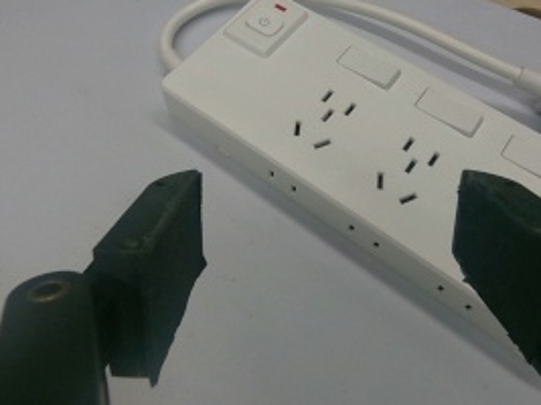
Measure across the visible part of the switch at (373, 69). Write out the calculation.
True span ≈ 2.8 cm
Opposite edges: (344, 54), (394, 80)
Apparent span = √((394 − 344)² + (80 − 54)²) = 56 px
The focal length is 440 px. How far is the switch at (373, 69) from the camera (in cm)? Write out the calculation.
Depth = focal length × true span ÷ apparent span = 440 × 2.8 ÷ 56 = 22.0 cm
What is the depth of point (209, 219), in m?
0.202
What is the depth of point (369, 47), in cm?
21.9
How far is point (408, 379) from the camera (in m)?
0.172
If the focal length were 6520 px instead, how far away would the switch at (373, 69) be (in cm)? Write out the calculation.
Depth = focal length × true span ÷ apparent span = 6520 × 2.8 ÷ 56 = 326.0 cm
